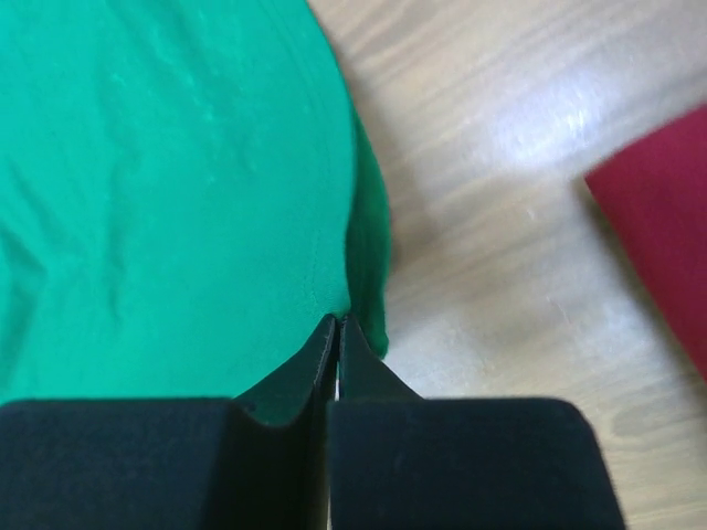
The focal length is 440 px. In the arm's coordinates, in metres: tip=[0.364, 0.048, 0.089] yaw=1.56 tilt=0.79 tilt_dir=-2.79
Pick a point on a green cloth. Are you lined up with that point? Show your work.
Green cloth: at (194, 209)
Where the gripper would land, going straight down: (394, 285)
Offset right in the picture ≈ -0.116 m
Offset up in the picture ≈ 0.039 m
Picture right, in the arm's axes = (cos(yaw), sin(yaw)) = (cos(1.56), sin(1.56)) = (0.011, 1.000)
Picture up, in the arm's axes = (-sin(yaw), cos(yaw)) = (-1.000, 0.011)
Move = offset right × picture right + offset up × picture up = -0.116 × (0.011, 1.000) + 0.039 × (-1.000, 0.011) = (-0.040, -0.116) m
Goal = tip + move = (0.364, 0.048) + (-0.040, -0.116) = (0.324, -0.068) m
Distance to move = √((-0.040)² + (-0.116)²) = 0.123 m
Lined up (within 0.02 m)? 0.123 ≥ 0.02, so no
